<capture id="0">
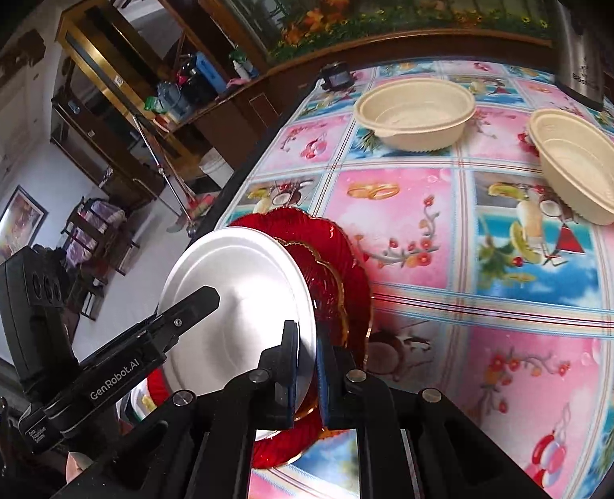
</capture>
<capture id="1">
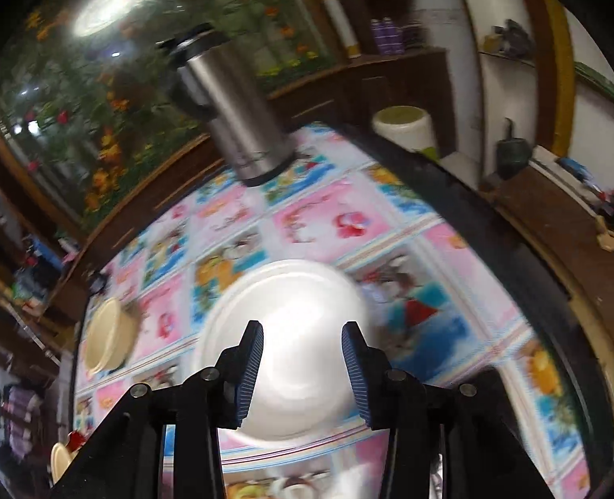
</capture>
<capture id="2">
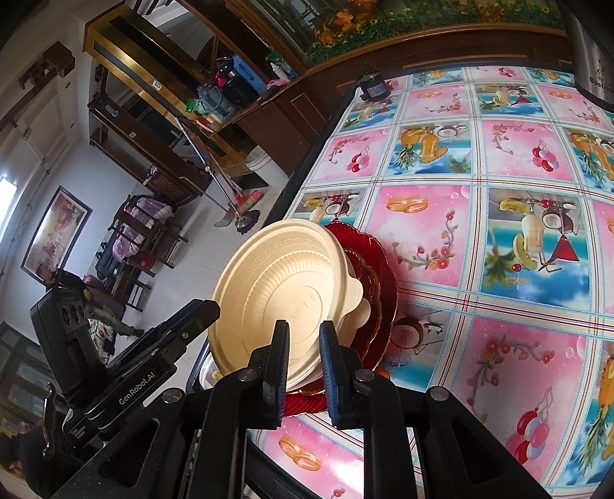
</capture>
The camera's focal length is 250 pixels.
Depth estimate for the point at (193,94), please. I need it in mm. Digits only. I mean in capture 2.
1598
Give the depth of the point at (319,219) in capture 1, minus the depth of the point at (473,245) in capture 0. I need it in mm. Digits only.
153
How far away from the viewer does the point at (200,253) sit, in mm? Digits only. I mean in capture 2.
2389
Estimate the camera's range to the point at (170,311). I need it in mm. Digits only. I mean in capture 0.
131
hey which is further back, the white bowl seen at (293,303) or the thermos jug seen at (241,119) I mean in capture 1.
thermos jug
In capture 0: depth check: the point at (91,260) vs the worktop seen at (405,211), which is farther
point at (91,260)
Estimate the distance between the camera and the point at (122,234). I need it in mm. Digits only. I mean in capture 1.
1132
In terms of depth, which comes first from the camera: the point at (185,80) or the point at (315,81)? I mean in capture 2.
point at (315,81)
